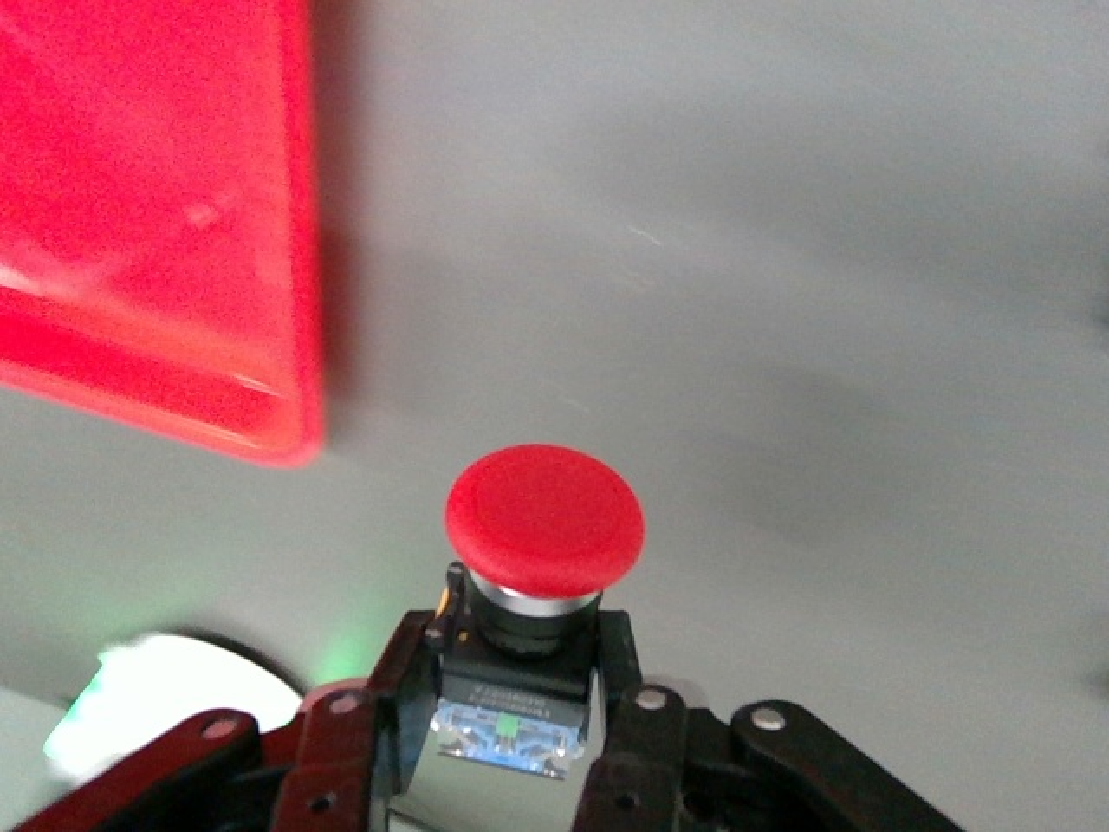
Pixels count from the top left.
<question>Does the red-capped button stretch wider than 9 cm?</question>
<answer>No.</answer>
<question>How far away does the red-capped button sit from the point where this was shot, in centimetres? Round it. Number only.</question>
<answer>13</answer>
